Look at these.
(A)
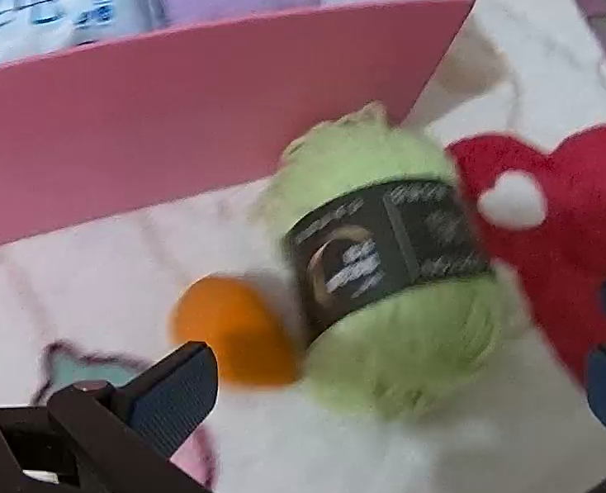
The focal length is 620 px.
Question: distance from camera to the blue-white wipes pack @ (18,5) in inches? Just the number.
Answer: 9.2

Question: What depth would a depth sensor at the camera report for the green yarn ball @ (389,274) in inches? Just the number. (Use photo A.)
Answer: 7.9

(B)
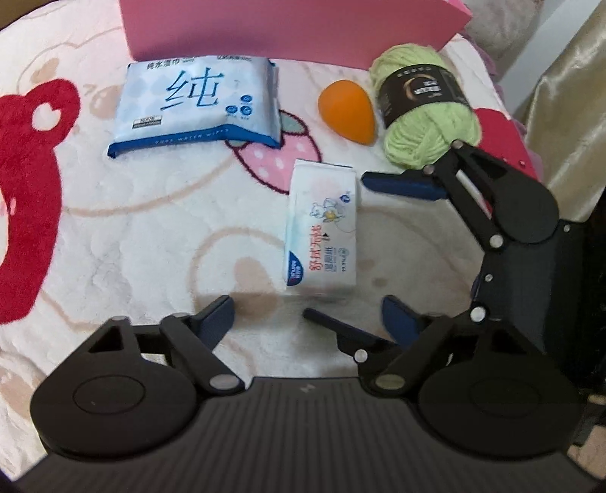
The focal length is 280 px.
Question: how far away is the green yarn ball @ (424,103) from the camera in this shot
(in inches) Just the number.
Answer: 6.6

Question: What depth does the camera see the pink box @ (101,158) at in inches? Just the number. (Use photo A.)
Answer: 8.5

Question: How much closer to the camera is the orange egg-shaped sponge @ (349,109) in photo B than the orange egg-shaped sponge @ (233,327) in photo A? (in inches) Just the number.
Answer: 1.3

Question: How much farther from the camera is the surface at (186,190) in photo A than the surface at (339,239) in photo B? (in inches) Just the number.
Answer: 3.9

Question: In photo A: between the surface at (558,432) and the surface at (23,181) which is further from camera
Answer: surface at (558,432)

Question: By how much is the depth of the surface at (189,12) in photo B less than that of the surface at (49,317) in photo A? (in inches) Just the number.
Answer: 3.9

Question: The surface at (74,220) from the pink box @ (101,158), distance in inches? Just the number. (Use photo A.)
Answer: 1.9

